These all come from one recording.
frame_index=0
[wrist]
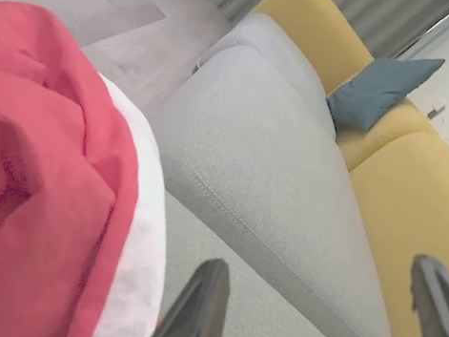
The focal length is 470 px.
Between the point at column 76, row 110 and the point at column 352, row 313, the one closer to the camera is the point at column 76, row 110.
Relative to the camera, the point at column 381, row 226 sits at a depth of forty-eight inches.
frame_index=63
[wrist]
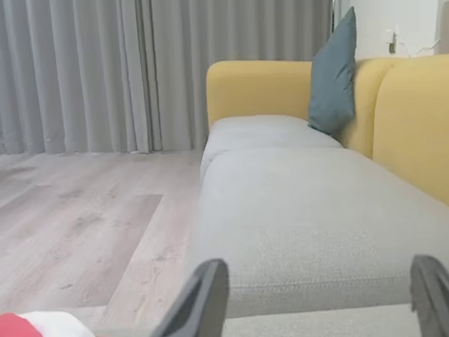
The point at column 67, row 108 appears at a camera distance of one hundred fifty inches.
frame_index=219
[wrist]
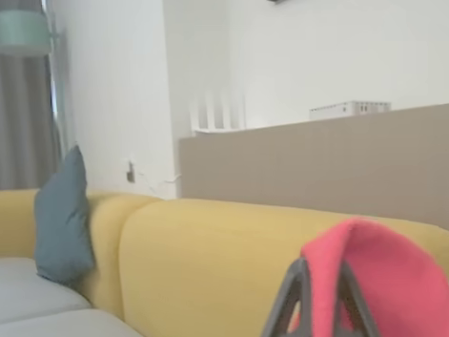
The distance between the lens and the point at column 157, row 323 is fifty inches.
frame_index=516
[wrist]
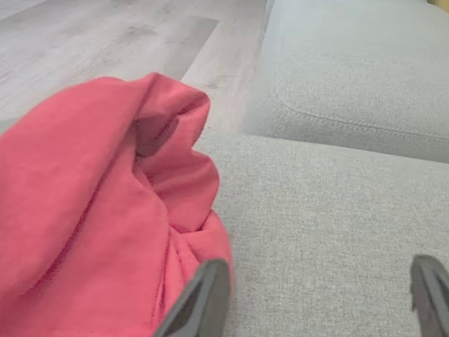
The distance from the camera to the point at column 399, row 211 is thirteen inches.
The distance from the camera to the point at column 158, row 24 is eighty-five inches.
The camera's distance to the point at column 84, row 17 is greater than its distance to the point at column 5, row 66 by twenty-two inches.
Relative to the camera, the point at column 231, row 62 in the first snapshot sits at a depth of fifty inches.
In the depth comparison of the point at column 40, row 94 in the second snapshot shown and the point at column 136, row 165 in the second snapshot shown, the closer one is the point at column 136, row 165 in the second snapshot shown.
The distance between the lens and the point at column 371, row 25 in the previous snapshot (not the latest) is fifty-four inches.
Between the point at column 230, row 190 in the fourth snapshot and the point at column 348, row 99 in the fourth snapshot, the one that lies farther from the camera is the point at column 348, row 99 in the fourth snapshot.
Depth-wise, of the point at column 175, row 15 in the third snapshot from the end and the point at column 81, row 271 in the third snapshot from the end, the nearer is the point at column 81, row 271 in the third snapshot from the end.
